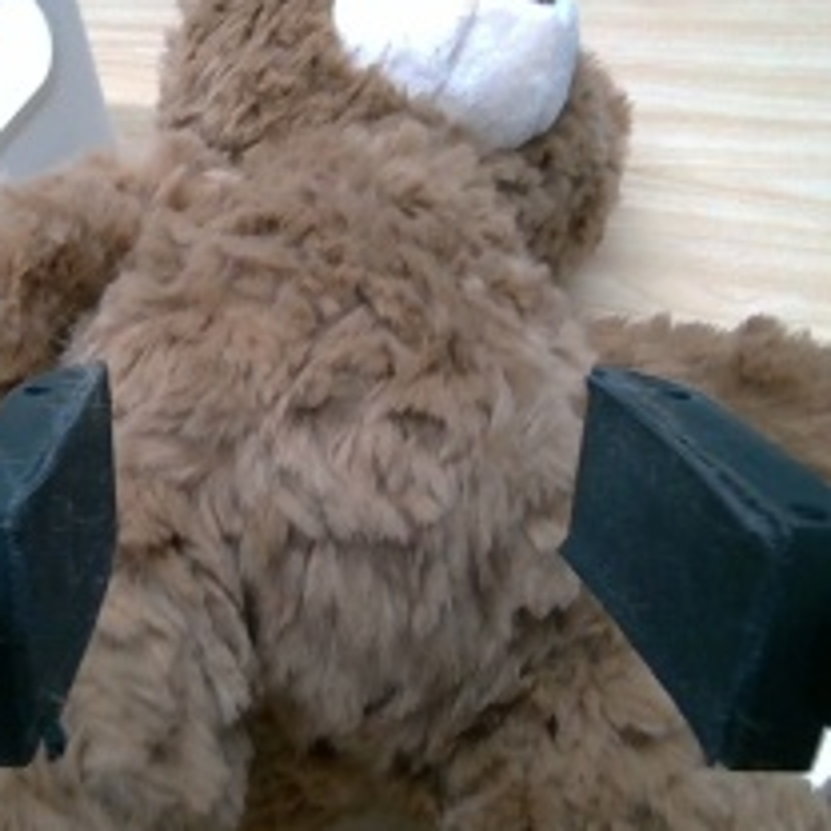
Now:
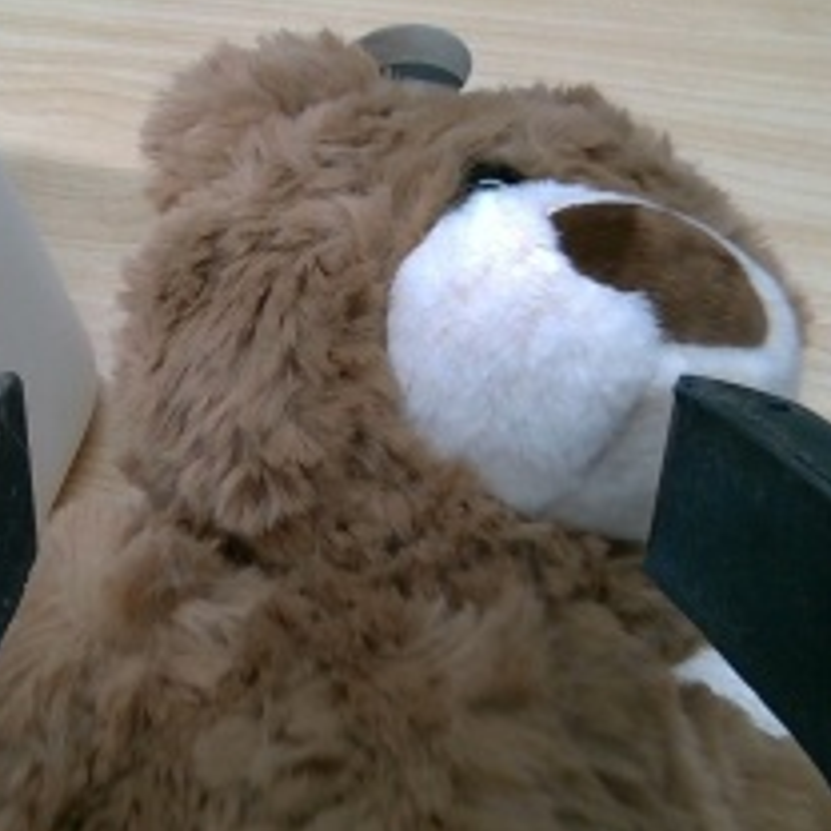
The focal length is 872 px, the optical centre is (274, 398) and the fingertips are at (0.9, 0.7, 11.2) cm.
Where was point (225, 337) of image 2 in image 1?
[235, 32]
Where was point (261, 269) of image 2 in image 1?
out of view
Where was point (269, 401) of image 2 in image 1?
[261, 58]
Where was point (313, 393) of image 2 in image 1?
[287, 47]
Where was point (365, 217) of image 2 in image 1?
out of view
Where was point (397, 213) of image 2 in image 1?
out of view
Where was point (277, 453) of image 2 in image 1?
[266, 83]
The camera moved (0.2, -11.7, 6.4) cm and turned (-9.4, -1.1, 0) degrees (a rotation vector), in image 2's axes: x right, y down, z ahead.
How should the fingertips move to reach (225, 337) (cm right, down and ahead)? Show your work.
Same point in image 1: (235, 32)
Lens distortion: small
Without the rotation = (235, 32) rotated by (9.4, 1.1, 0) degrees = (249, -150)
Disparity in y = -150 - 337 = -487 px
Pixels from centre = -150 - 398 = -548 px
Depth = (focal length * move down - pixels from centre * move ahead) / disparity = (872 * (-11.7) - (-548) * 6.4) / (-487) = (-10202.4 - (-3507.2)) / (-487) = -6695.2 / (-487) = 13.7 cm
Right of the camera = (x - centre x) * depth / focal length = (225 - 274) * 13.7 / 872 = -0.8 cm
Down from the camera = (y - centre y) * depth / focal length = (337 - 398) * 13.7 / 872 = -1.0 cm
Offset = (right, down, depth) - fingertips = (-0.8, -1.0, 13.7) - (0.9, 0.7, 11.2) = (-1.7, -1.7, 2.5) cm
Would closing now pinch that exact spot? no
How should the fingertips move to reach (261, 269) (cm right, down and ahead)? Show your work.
Same point in image 1: out of view, so can't triangulate
Depth by eye: about 13.7 cm
Right of the camera = (x - centre x) * depth / focal length = (261 - 274) * 13.7 / 872 = -0.2 cm
Down from the camera = (y - centre y) * depth / focal length = (269 - 398) * 13.7 / 872 = -2.0 cm
Offset = (right, down, depth) - fingertips = (-0.2, -2.0, 13.7) - (0.9, 0.7, 11.2) = (-1.1, -2.7, 2.5) cm
Would closing now pinch that exact spot? no
